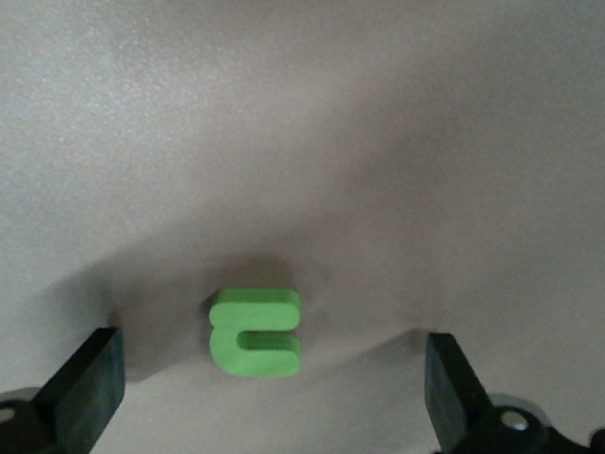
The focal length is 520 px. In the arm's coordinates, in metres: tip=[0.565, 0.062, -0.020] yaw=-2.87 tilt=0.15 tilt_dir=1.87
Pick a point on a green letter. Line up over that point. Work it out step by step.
Green letter: at (255, 332)
Spot straight below the gripper: (275, 357)
Offset right in the image ≈ -0.004 m
Offset up in the image ≈ 0.019 m
Image right, in the arm's axes = (cos(yaw), sin(yaw)) = (cos(-2.87), sin(-2.87)) = (-0.963, -0.268)
Image up, in the arm's axes = (-sin(yaw), cos(yaw)) = (0.268, -0.963)
Move = offset right * image right + offset up * image up = -0.004 * (-0.963, -0.268) + 0.019 * (0.268, -0.963) = (0.009, -0.017) m
New position = tip + move = (0.565, 0.062) + (0.009, -0.017) = (0.574, 0.045) m
Length of the move = sqrt(0.009^2 + (-0.017)^2) = 0.019 m
Lined up before the move (within 0.02 m)? 0.019 < 0.02, so yes
